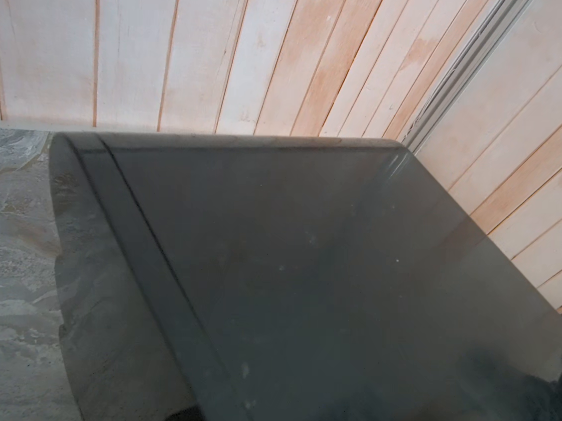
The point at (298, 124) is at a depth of 0.58 m.
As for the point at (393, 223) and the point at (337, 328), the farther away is the point at (393, 223).
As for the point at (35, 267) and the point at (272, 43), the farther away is the point at (272, 43).
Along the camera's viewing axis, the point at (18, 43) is 0.35 m out.
